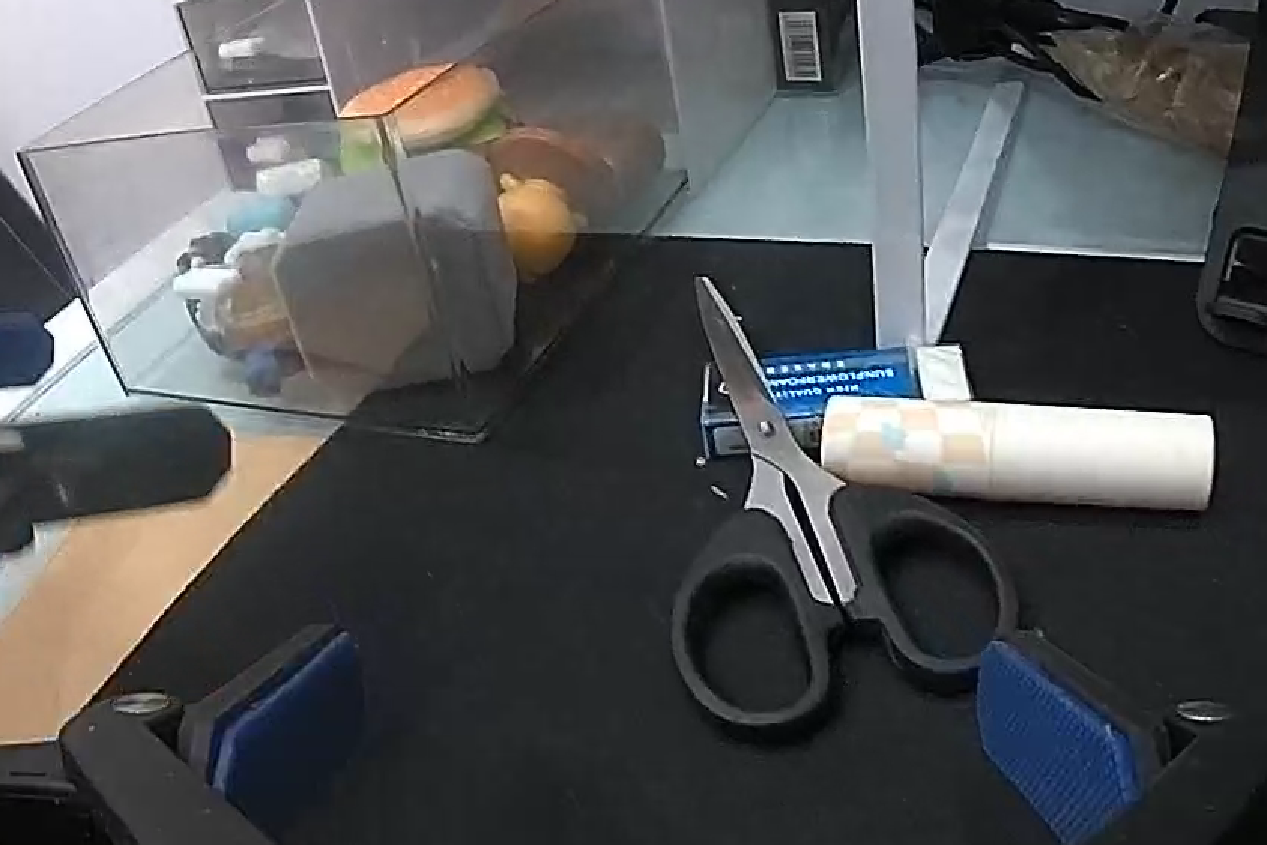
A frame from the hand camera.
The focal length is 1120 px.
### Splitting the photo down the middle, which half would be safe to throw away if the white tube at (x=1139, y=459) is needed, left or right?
left

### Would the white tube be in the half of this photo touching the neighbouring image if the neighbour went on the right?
yes

